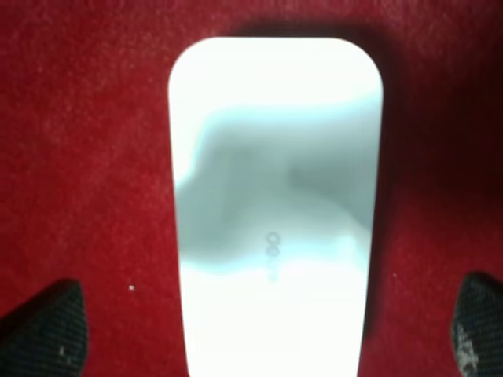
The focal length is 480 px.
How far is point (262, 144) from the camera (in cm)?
14.1
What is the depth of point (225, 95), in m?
0.137
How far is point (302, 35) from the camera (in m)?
0.155
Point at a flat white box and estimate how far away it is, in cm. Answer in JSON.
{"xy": [275, 197], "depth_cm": 14.6}
